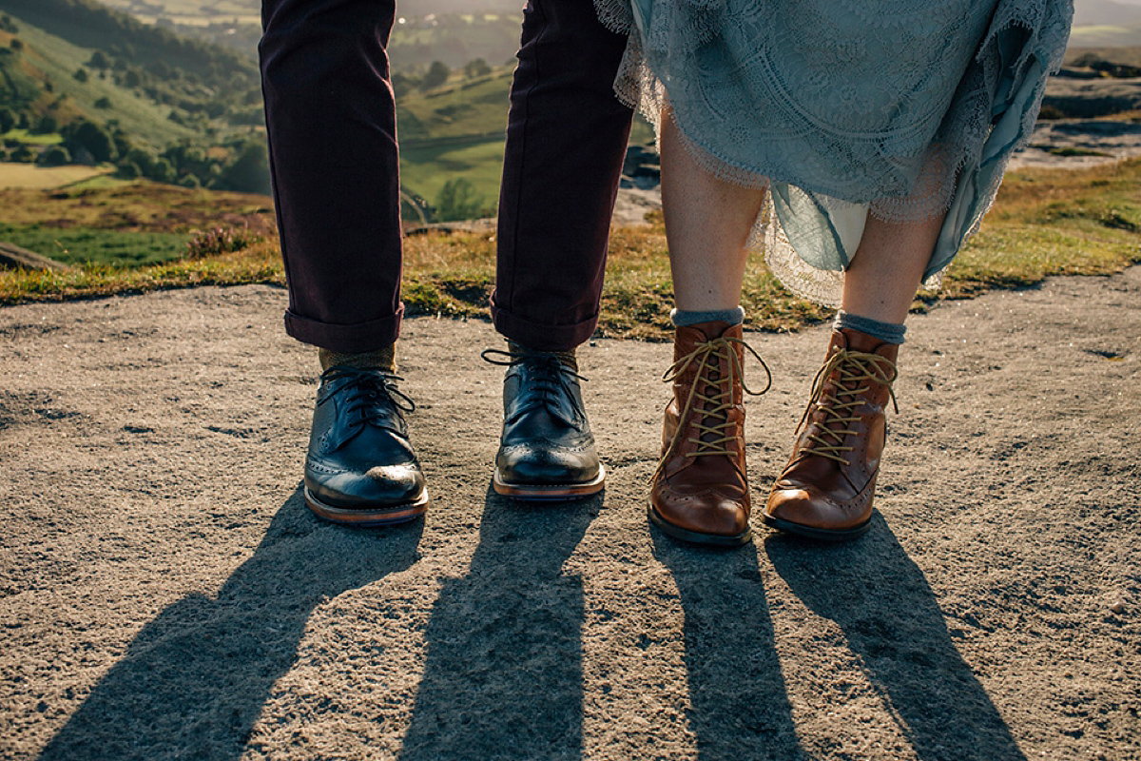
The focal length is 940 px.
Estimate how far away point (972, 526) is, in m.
0.908
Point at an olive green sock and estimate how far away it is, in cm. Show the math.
Position in the image: (360, 359)
Edge pixels: (319, 359), (395, 359)
Size in pixels = 395 - 319 = 76 px
Physical size ≈ 7.6 cm
Depth = focal length · physical size / size in pixels = 940 · 7.6 / 76 = 94.0 cm
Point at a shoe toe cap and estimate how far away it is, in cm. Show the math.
Position in the image: (369, 486)
Edge pixels: (309, 490), (423, 484)
Size in pixels = √((423 - 309)² + (490 - 484)²) = 114 px
Physical size ≈ 10.5 cm
Depth = focal length · physical size / size in pixels = 940 · 10.5 / 114 = 86.6 cm
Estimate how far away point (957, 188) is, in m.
0.872
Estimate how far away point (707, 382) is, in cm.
89.8
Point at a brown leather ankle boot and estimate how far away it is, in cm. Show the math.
Position in the image: (704, 440)
Edge pixels: (700, 543), (711, 321)
Size in pixels = √((711 - 700)² + (543 - 321)²) = 222 px
Physical size ≈ 21.0 cm
Depth = focal length · physical size / size in pixels = 940 · 21.0 / 222 = 88.9 cm
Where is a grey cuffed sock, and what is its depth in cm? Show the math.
Position in the image: (707, 316)
Edge pixels: (669, 319), (744, 315)
Size in pixels = √((744 - 669)² + (319 - 315)²) = 75 px
Physical size ≈ 7.2 cm
Depth = focal length · physical size / size in pixels = 940 · 7.2 / 75 = 90.2 cm
